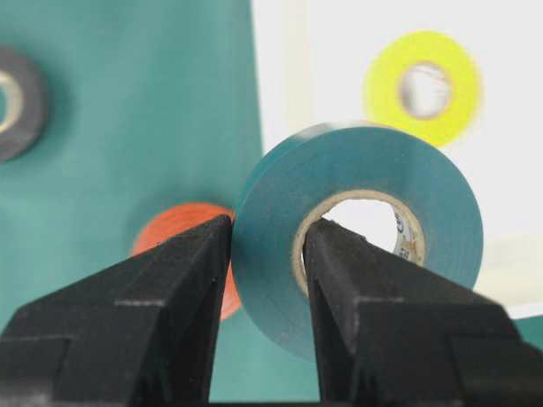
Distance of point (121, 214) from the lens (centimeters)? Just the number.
35.0
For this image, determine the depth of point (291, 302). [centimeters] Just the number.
15.3
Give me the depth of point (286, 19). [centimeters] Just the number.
35.7
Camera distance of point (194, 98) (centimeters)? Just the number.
35.4
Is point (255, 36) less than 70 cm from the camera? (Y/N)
Y.
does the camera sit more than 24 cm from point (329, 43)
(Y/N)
Y.
